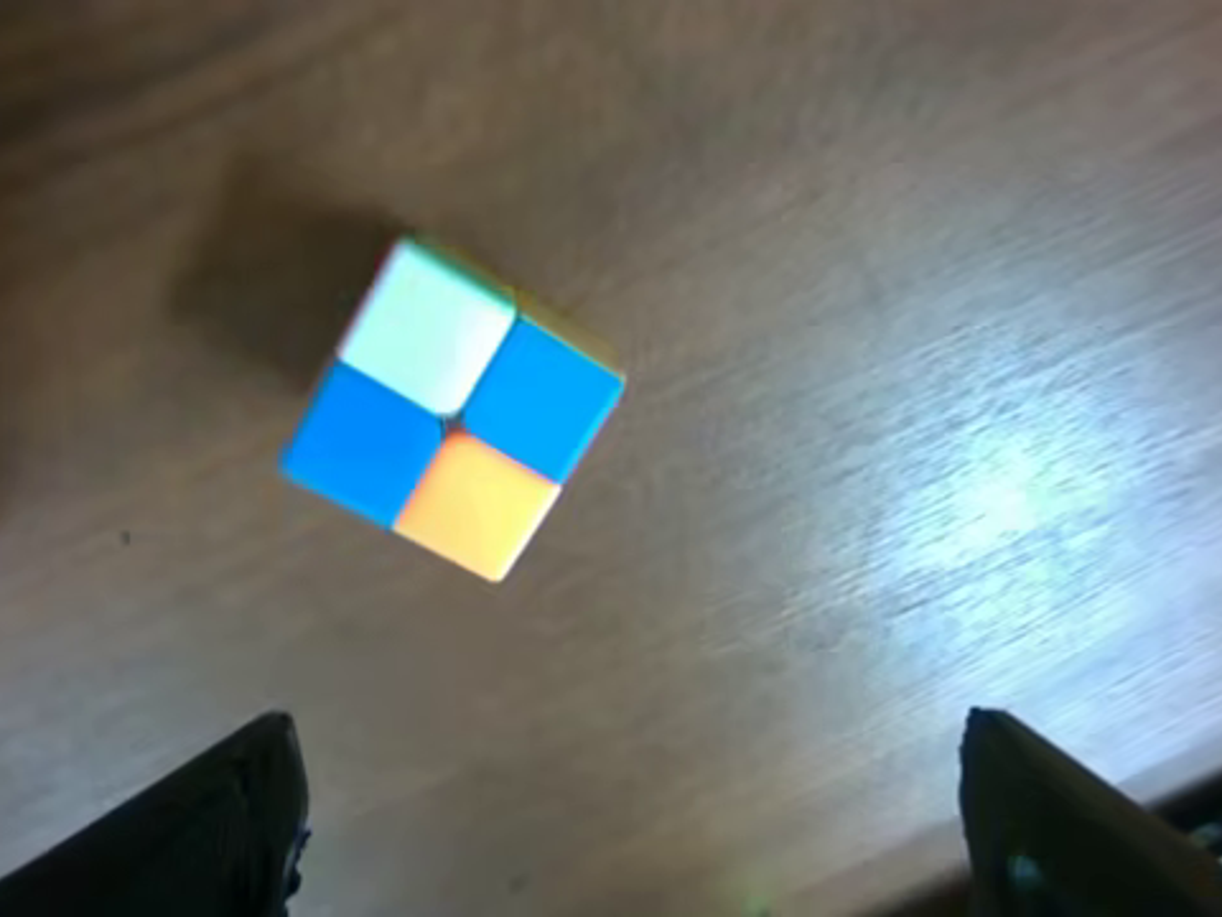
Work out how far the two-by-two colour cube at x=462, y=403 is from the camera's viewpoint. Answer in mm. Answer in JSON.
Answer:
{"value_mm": 155}
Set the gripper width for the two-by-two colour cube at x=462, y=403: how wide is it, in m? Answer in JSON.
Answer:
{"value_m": 0.048}
